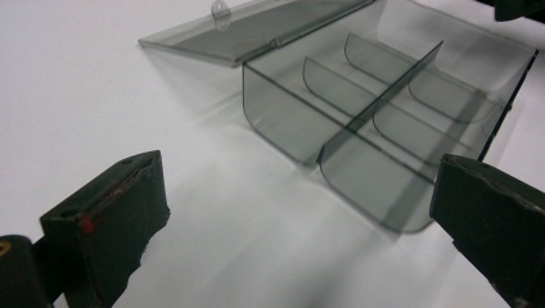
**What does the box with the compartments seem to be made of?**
Clear, greyish plastic

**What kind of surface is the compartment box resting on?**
It is resting on a plain, smooth white surface.

**Of the point at column 203, row 13 and the box @ column 378, row 116, which sits deeper in the scene? Format: JSON**
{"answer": "point at column 203, row 13"}

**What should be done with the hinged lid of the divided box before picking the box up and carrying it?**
Close it gently

